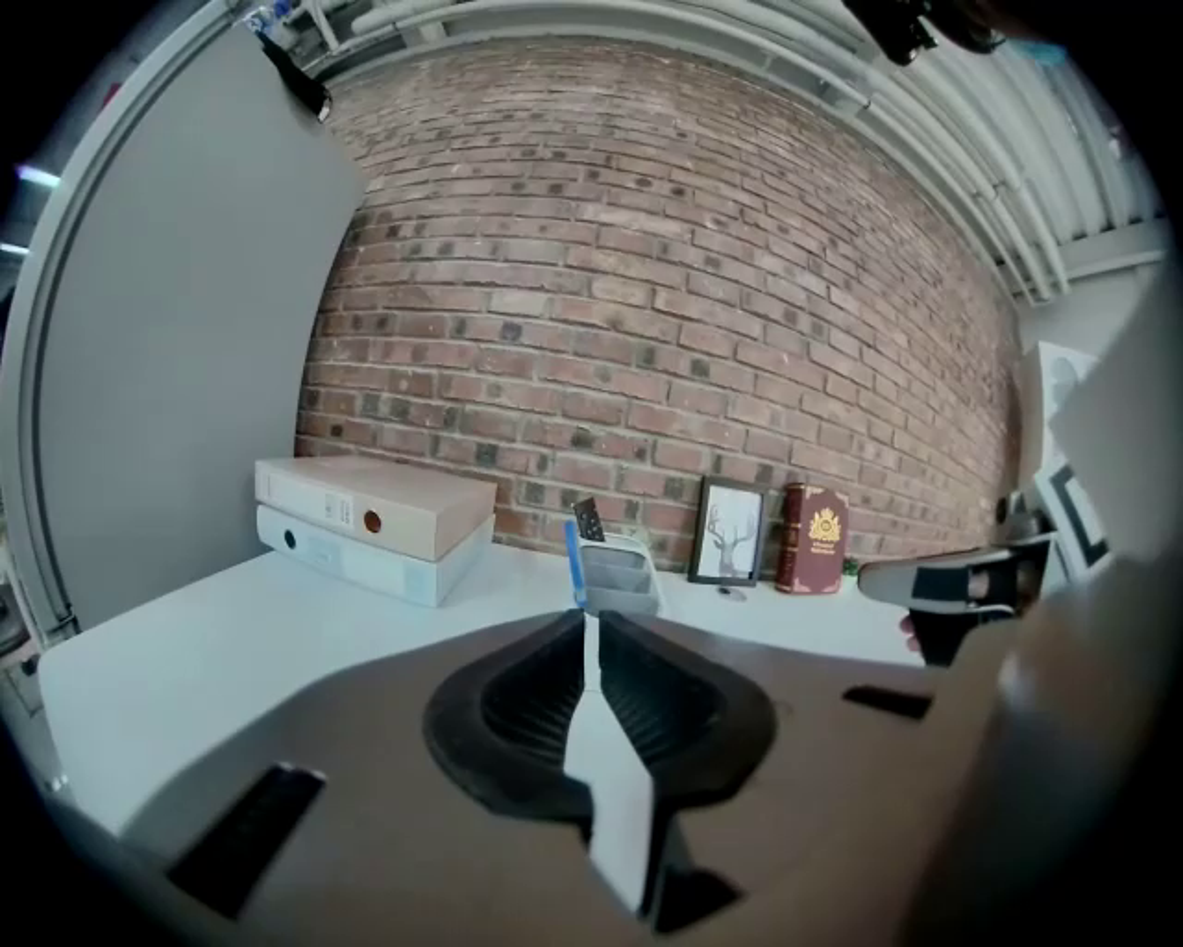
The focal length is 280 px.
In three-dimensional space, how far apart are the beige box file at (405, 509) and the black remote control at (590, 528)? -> 220 mm
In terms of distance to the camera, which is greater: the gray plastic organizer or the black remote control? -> the black remote control
